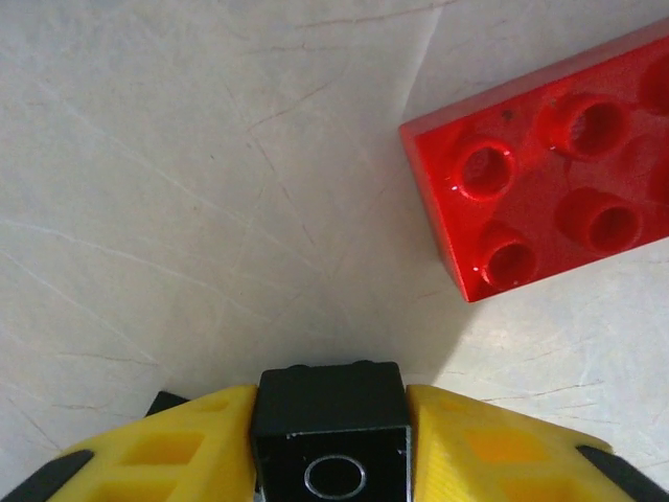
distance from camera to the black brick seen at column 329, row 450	7.8 cm
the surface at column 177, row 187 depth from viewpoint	8.5 cm
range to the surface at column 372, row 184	8.4 cm
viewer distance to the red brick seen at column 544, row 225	6.7 cm
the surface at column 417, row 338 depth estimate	9.8 cm
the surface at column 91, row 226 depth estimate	8.8 cm
